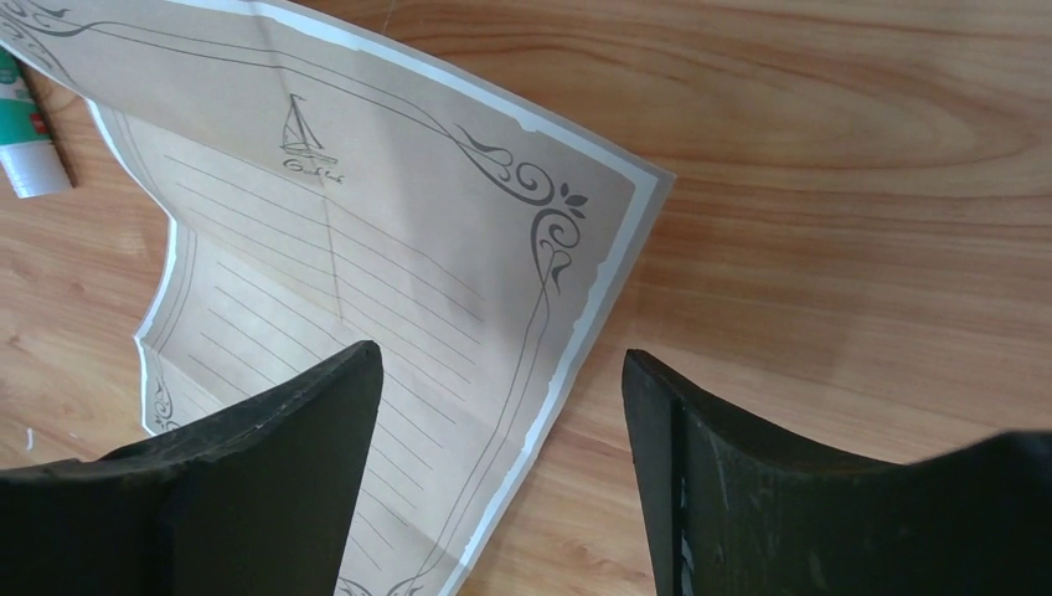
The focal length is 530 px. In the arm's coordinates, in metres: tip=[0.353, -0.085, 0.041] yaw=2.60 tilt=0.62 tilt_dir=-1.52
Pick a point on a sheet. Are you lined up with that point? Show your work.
Sheet: pixel (403, 214)
Going straight down, the gripper lands at: (511, 346)
Gap right in the picture ~ -0.028 m
Gap up in the picture ~ 0.039 m
Picture right, in the arm's axes = (cos(yaw), sin(yaw)) = (cos(2.60), sin(2.60)) = (-0.857, 0.516)
Picture up, in the arm's axes = (-sin(yaw), cos(yaw)) = (-0.516, -0.857)
Move = gap right * picture right + gap up * picture up = -0.028 * (-0.857, 0.516) + 0.039 * (-0.516, -0.857) = (0.004, -0.048) m
Target = tip + move = (0.353, -0.085) + (0.004, -0.048) = (0.357, -0.133) m
Distance to move = sqrt(0.004**2 + (-0.048)**2) = 0.048 m
Lined up (within 0.02 m)? 0.048 >= 0.02, so no
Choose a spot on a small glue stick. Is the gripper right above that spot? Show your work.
Small glue stick: pixel (31, 160)
Going straight down, the gripper lands at: (511, 346)
Gap right in the picture ~ -0.232 m
Gap up in the picture ~ 0.044 m
Picture right, in the arm's axes = (cos(yaw), sin(yaw)) = (cos(2.60), sin(2.60)) = (-0.857, 0.516)
Picture up, in the arm's axes = (-sin(yaw), cos(yaw)) = (-0.516, -0.857)
Move = gap right * picture right + gap up * picture up = -0.232 * (-0.857, 0.516) + 0.044 * (-0.516, -0.857) = (0.176, -0.157) m
Target = tip + move = (0.353, -0.085) + (0.176, -0.157) = (0.529, -0.242) m
Distance to move = sqrt(0.176**2 + (-0.157)**2) = 0.236 m
Lined up (within 0.02 m)? 0.236 >= 0.02, so no
